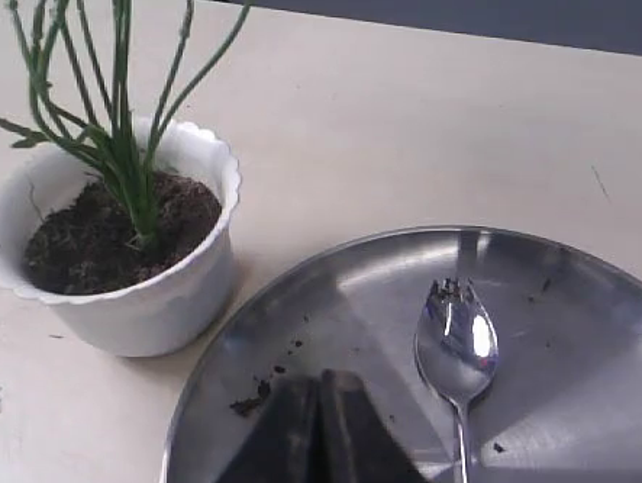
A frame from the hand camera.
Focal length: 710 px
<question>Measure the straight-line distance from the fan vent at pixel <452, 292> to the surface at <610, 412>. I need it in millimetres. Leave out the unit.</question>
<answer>no fan vent visible</answer>
<question>Give the pixel coordinates of the spoon.</question>
<answer><458, 350></answer>
<question>At which pixel can you see a pot, and how far away, in millimetres?</question>
<answer><138, 300>, 321 millimetres</answer>
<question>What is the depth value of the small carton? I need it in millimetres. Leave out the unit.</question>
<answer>not in this picture</answer>
